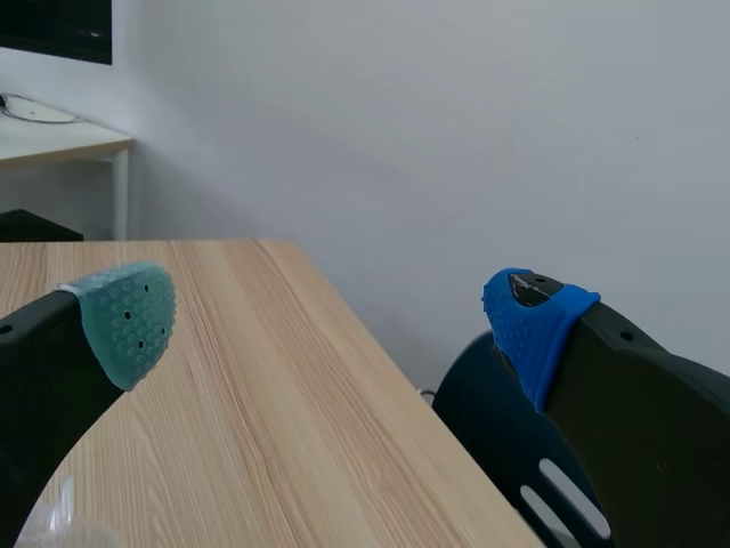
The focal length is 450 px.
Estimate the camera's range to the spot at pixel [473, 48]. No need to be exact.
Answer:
The camera is 82 cm from the spot at pixel [473, 48].
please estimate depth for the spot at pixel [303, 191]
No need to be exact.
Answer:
107 cm or so.
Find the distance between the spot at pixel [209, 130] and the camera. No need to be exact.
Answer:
I'd estimate 111 cm.
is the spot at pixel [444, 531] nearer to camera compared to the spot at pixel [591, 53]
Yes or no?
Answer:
yes
